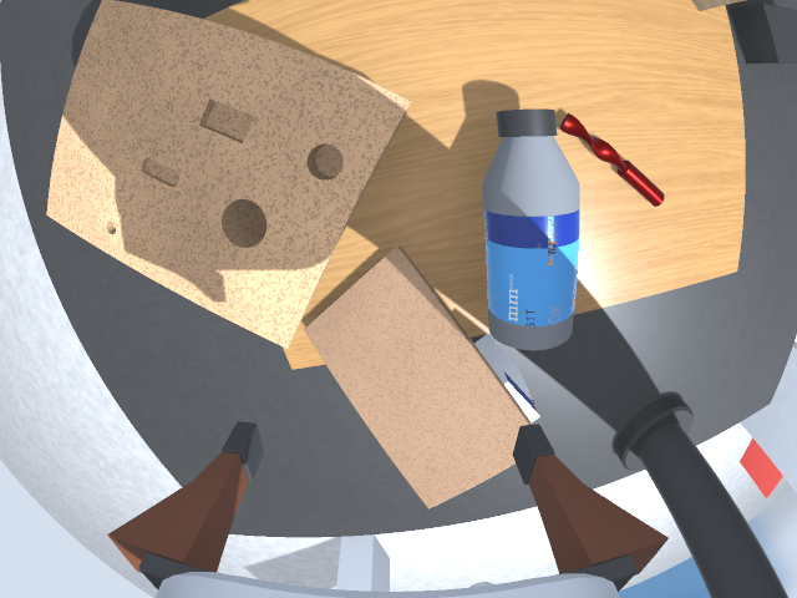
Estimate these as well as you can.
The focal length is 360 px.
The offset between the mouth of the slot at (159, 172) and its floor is 0.4 cm.
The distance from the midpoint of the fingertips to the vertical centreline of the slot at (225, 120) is 13.1 cm.
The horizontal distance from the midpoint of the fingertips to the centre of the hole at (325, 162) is 9.1 cm.
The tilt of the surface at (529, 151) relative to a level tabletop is 33°.
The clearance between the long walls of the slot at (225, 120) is 1.3 cm.
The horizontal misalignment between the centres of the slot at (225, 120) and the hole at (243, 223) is 4.9 cm.
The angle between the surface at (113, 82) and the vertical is 90°.
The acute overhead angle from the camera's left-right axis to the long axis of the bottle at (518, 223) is 82°.
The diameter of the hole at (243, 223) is 2.3 cm.
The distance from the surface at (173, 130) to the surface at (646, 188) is 26.5 cm.
